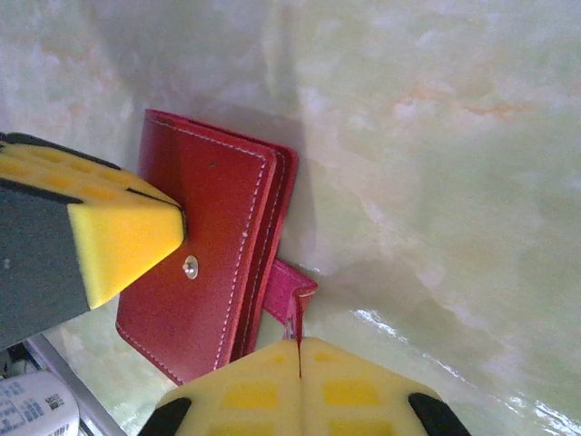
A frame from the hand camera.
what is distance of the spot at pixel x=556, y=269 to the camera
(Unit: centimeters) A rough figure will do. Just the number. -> 9
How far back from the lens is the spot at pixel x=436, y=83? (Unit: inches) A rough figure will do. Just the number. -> 4
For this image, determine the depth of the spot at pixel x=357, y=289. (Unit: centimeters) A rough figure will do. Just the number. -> 12
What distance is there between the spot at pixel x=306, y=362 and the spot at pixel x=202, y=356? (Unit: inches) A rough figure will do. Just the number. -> 3
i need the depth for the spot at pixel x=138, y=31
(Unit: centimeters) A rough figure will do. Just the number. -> 17
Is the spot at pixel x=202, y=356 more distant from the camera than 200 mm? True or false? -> false
